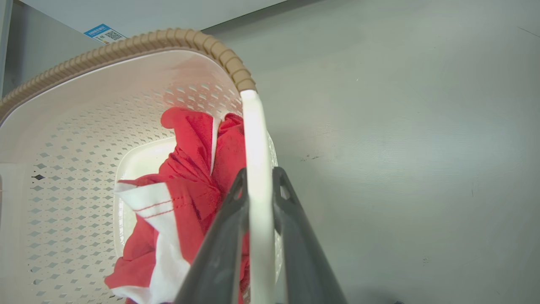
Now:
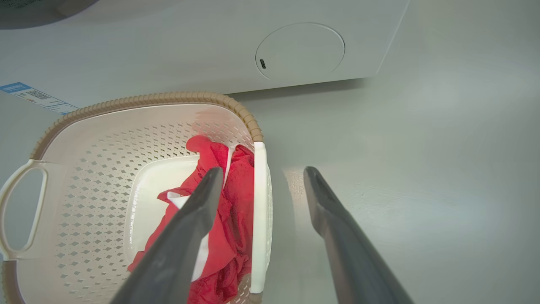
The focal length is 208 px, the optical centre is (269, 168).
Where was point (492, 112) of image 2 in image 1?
out of view
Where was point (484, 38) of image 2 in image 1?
out of view
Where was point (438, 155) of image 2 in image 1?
[460, 26]
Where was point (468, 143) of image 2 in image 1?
[491, 10]
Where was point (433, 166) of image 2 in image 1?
[454, 37]
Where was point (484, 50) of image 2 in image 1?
out of view
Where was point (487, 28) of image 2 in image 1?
out of view
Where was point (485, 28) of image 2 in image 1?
out of view
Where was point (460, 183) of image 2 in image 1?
[483, 50]
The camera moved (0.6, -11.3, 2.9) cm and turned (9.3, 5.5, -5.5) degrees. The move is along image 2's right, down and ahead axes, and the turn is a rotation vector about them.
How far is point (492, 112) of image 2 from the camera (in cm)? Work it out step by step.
In image 1: out of view, so can't triangulate
Depth by eye ≈ 31.3 cm
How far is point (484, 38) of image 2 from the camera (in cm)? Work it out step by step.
In image 1: out of view, so can't triangulate
Depth by eye ≈ 34.3 cm
